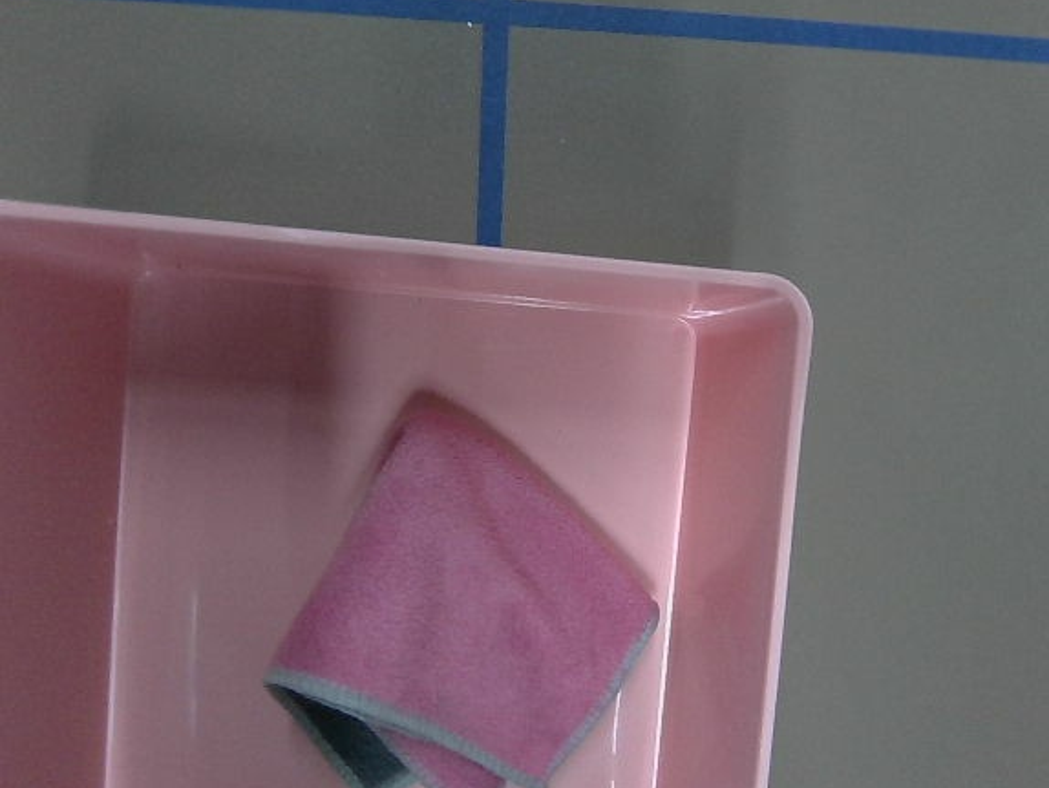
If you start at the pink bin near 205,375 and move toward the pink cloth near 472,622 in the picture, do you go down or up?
down

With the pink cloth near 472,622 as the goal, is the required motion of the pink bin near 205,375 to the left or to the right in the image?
right

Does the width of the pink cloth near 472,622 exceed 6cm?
yep

